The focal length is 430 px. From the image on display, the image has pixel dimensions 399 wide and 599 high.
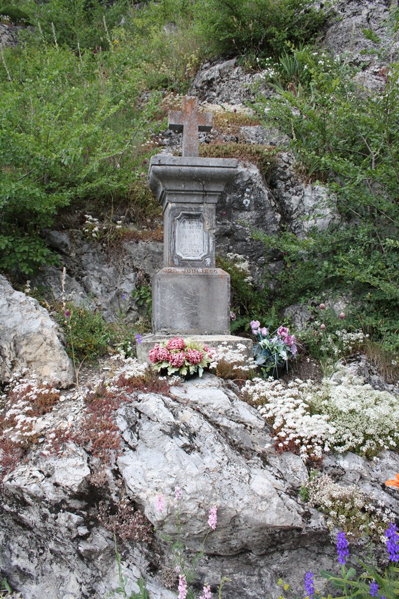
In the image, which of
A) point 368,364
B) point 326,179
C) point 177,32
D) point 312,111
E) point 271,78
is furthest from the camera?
point 177,32

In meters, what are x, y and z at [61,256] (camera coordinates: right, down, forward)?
(-1.83, -0.57, 5.74)

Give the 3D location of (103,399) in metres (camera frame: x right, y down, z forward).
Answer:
(-0.79, 0.82, 3.55)

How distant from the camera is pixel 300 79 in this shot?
8.24 metres

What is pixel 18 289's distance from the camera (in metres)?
5.09

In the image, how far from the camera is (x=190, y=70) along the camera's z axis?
985 centimetres

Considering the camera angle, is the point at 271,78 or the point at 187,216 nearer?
the point at 187,216

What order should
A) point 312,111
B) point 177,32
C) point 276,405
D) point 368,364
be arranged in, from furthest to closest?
point 177,32, point 312,111, point 368,364, point 276,405

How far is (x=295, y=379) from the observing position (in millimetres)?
4633

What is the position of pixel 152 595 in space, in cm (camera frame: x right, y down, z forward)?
(-30, 186, 272)

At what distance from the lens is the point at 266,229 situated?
6359 mm

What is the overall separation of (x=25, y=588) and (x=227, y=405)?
186 cm

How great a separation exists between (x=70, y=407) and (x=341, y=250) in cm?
360

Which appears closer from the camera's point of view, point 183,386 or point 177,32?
point 183,386

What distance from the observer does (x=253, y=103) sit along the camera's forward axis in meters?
7.52

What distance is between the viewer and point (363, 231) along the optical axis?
5.15 m

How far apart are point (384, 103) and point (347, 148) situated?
0.75 metres

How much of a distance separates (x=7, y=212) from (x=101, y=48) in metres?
8.79

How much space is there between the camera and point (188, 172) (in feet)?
15.6

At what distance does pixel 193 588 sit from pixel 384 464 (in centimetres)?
156

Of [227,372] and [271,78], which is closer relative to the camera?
[227,372]

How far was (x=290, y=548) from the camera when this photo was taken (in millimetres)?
2773

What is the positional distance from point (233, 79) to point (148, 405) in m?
8.00
